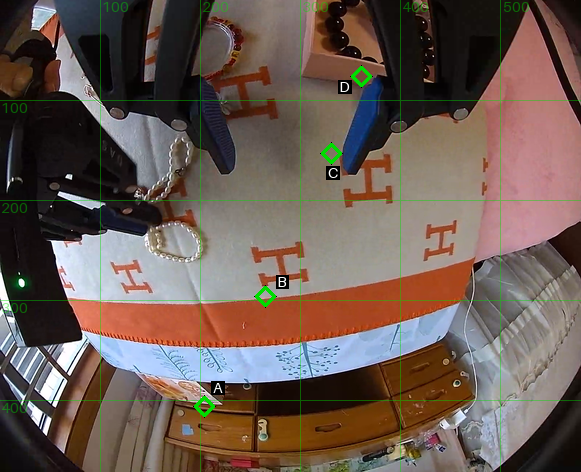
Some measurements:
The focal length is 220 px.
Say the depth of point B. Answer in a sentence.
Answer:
The depth is 0.216 meters.
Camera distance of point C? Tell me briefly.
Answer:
Roughly 0.168 meters.
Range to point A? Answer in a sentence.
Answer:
It's roughly 0.584 meters from the lens.
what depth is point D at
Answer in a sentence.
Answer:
The depth is 0.126 meters.
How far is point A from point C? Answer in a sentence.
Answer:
That's roughly 0.915 meters.
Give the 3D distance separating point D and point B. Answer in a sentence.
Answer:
I'd say 0.212 meters.
